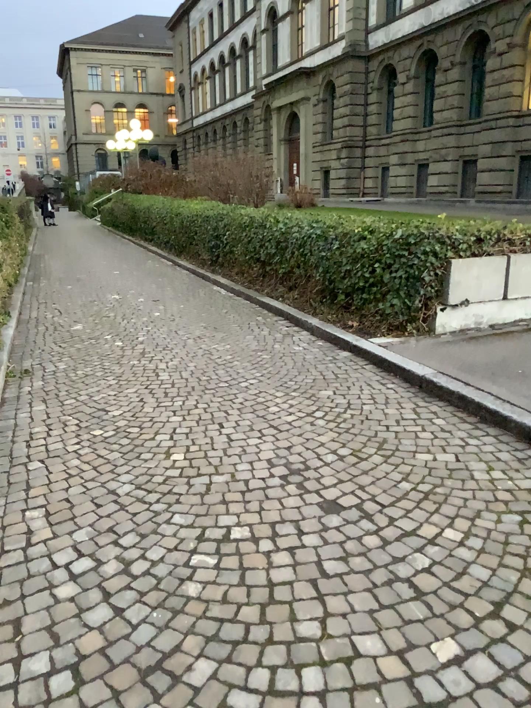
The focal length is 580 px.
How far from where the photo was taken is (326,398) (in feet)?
13.9

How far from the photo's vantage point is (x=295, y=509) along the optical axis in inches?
110

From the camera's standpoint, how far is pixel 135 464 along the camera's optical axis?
3250 millimetres

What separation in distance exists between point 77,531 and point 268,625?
1054mm

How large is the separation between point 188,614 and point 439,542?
1.10 meters

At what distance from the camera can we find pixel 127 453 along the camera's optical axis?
339 cm

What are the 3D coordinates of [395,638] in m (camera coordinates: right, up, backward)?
(0.44, -0.98, -1.96)

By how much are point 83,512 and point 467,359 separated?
3.15m

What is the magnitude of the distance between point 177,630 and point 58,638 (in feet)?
1.34

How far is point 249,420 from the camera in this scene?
3846mm

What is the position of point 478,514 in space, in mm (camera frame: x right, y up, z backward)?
(981, -771, -2678)

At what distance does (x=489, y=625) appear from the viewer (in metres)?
2.01

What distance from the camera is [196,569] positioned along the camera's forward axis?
2340 millimetres

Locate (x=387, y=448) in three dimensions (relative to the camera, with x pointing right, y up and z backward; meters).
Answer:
(0.72, -0.59, -3.41)

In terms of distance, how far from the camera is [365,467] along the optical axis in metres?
3.18

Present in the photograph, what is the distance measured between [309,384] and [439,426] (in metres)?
1.14

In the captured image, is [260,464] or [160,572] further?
[260,464]

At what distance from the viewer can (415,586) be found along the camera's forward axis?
2213mm

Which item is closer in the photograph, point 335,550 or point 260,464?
point 335,550

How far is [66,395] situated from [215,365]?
125cm
